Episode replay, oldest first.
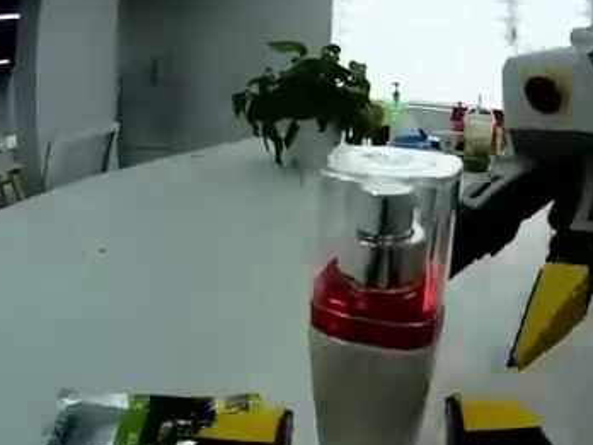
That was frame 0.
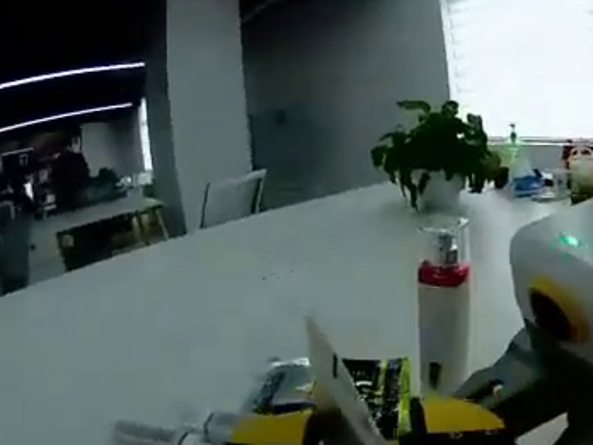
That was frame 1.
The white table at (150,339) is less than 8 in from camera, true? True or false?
false
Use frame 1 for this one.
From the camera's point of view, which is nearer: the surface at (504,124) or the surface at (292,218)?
the surface at (292,218)
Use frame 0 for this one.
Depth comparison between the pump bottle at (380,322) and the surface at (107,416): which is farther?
the surface at (107,416)
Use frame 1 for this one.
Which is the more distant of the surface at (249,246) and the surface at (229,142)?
the surface at (229,142)
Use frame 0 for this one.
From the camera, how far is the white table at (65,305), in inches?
12.7 in
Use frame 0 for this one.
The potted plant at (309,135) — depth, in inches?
35.0 in
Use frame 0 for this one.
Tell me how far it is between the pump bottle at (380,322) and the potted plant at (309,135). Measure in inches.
32.9 in
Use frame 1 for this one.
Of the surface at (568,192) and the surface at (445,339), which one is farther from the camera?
the surface at (568,192)
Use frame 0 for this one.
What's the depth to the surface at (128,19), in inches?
119.8 in
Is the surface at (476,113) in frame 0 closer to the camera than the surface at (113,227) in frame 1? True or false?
true
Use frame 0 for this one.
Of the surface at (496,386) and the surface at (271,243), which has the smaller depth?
the surface at (496,386)
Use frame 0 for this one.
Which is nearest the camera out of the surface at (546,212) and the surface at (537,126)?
the surface at (537,126)
